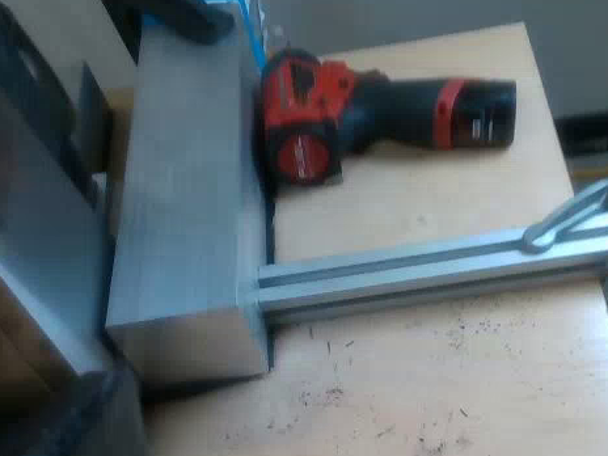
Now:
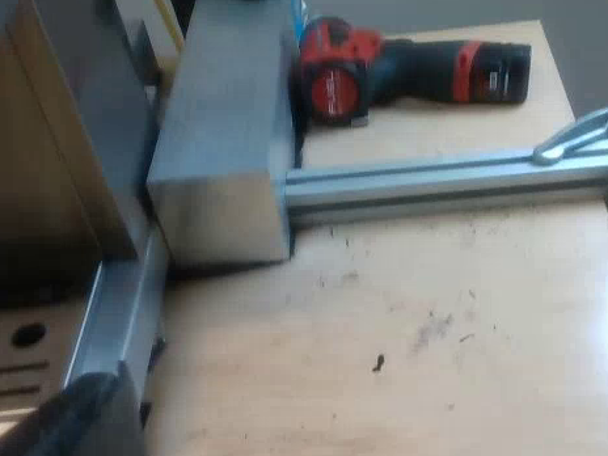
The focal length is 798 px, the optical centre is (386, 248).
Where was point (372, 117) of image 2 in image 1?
[347, 172]
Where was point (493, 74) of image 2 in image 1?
[476, 121]
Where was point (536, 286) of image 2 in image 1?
[531, 400]
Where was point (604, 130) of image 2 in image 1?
[599, 205]
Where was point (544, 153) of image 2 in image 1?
[535, 241]
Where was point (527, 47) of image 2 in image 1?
[512, 85]
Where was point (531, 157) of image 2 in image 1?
[521, 243]
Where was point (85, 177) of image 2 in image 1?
[36, 360]
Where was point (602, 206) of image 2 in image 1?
[596, 289]
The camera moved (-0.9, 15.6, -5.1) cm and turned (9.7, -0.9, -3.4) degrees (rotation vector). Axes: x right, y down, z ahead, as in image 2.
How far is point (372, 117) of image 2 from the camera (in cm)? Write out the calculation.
Same point in image 1: (347, 172)
Lens distortion: small
Without the rotation = (347, 172) rotated by (-9.7, 0.9, 3.4) degrees = (360, 306)
Shift in y = 306 - 117 = 189 px
Pixels from centre = 306 - 248 = 58 px
Depth = (focal length * move down - pixels from centre * move ahead) / shift = (798 * 15.6 - 58 * (-5.1)) / 189 = (12448.8 - (-295.8)) / 189 = 12744.6 / 189 = 67.4 cm
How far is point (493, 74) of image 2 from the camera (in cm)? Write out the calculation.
Same point in image 1: (476, 121)
Lens distortion: small
Without the rotation = (476, 121) rotated by (-9.7, 0.9, 3.4) degrees = (491, 263)
Shift in y = 263 - 74 = 189 px
Pixels from centre = 263 - 248 = 15 px
Depth = (focal length * move down - pixels from centre * move ahead) / shift = (798 * 15.6 - 15 * (-5.1)) / 189 = (12448.8 - (-76.5)) / 189 = 12525.3 / 189 = 66.3 cm
